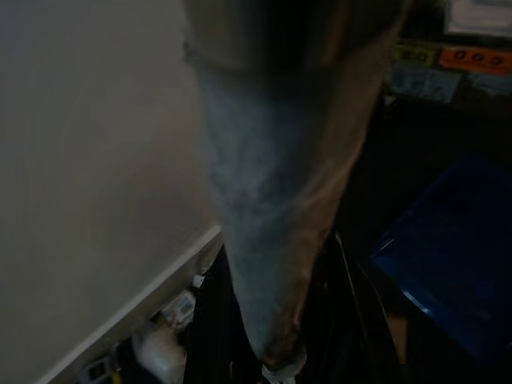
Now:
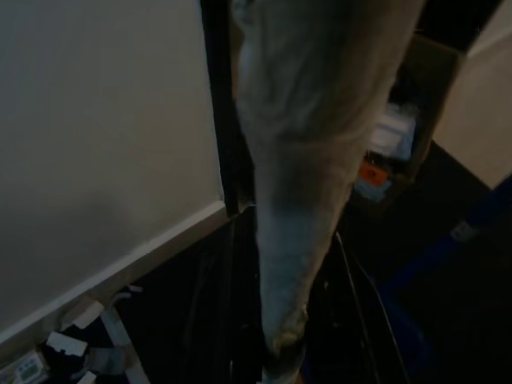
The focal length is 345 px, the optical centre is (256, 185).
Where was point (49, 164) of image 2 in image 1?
[178, 99]
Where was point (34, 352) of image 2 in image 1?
[186, 291]
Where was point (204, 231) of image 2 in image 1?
hidden
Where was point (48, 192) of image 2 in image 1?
[180, 129]
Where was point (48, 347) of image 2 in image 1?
[194, 287]
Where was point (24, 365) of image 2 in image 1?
[181, 302]
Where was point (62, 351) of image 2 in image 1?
hidden
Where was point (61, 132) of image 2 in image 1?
[184, 62]
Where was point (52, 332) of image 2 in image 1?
[195, 275]
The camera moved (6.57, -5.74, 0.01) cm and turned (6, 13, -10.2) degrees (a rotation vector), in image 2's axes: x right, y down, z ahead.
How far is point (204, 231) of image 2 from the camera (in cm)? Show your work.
Same point in image 1: hidden, so can't triangulate
Depth ≈ 70.8 cm
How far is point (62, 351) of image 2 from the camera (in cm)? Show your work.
Same point in image 1: hidden, so can't triangulate
Depth ≈ 60.0 cm
